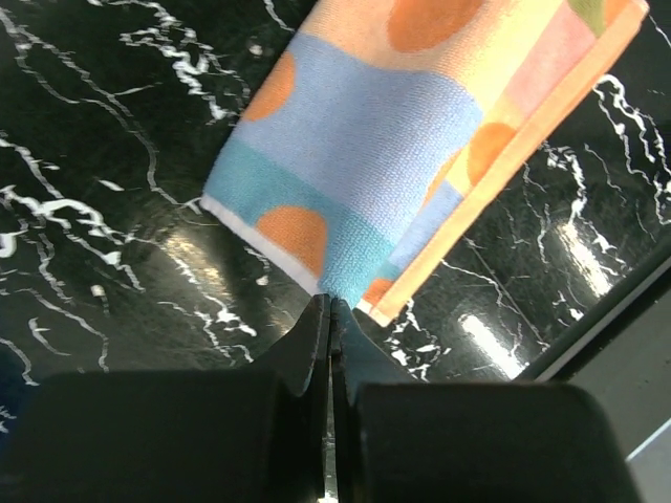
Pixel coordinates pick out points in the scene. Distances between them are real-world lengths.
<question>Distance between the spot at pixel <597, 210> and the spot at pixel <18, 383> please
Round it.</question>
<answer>38cm</answer>
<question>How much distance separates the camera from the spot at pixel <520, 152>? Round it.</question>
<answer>25cm</answer>
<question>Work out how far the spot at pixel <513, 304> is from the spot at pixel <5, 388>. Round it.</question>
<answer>32cm</answer>
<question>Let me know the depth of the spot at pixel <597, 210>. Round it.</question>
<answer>29cm</answer>
